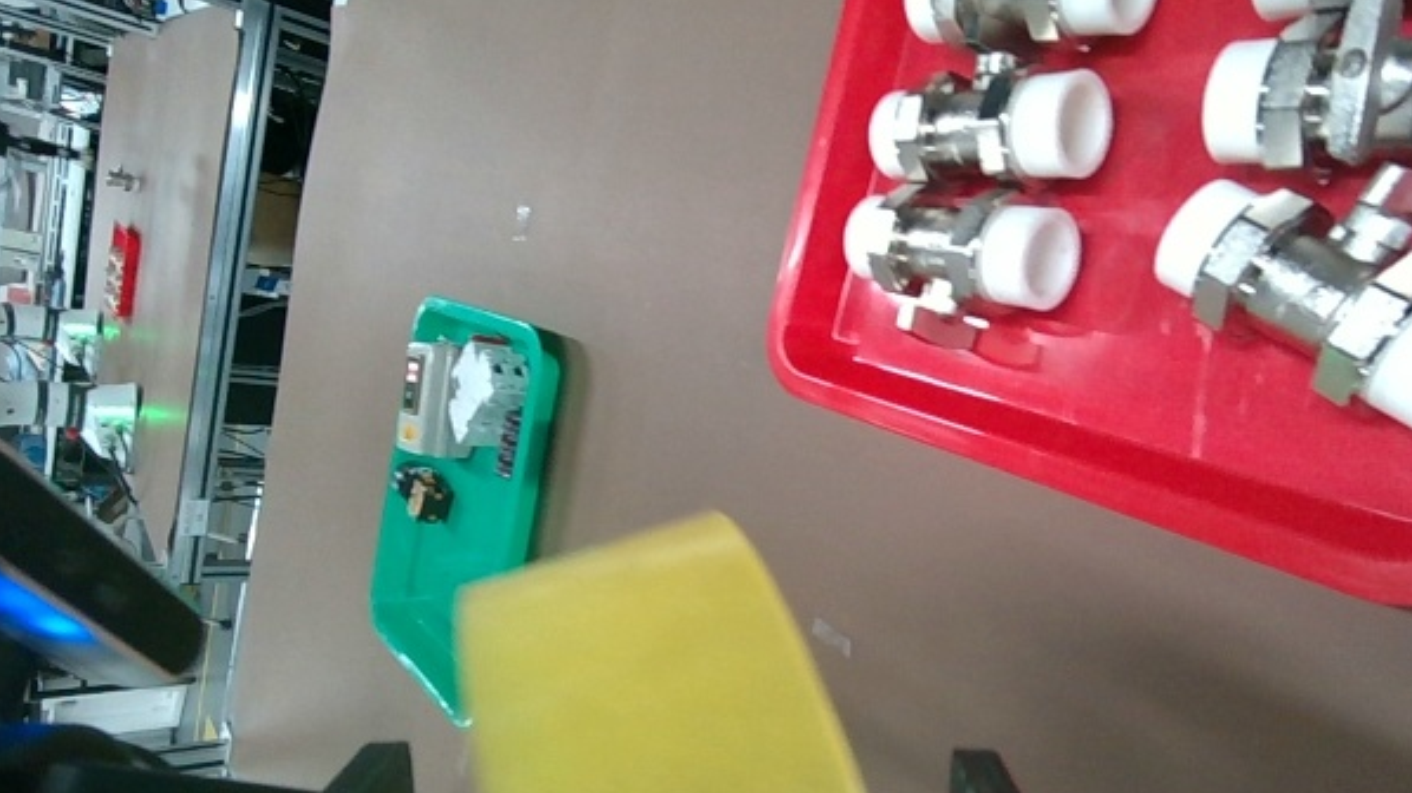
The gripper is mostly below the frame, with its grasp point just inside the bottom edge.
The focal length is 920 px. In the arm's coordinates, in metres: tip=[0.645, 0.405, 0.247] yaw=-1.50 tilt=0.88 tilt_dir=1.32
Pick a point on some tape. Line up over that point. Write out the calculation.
Tape: pixel (676, 789)
Where the gripper would land: (691, 770)
Offset right in the image ≈ 0.017 m
Offset up in the image ≈ 0.003 m
Image right, in the arm's axes = (cos(yaw), sin(yaw)) = (cos(-1.50), sin(-1.50)) = (0.071, -0.997)
Image up, in the arm's axes = (-sin(yaw), cos(yaw)) = (0.997, 0.071)
Move = offset right × image right + offset up × image up = 0.017 × (0.071, -0.997) + 0.003 × (0.997, 0.071) = (0.004, -0.017) m
New position = tip + move = (0.645, 0.405) + (0.004, -0.017) = (0.649, 0.388) m
Distance to move = √(0.004² + (-0.017)²) = 0.017 m
Lined up already (within 0.02 m)? 0.017 < 0.02, so yes
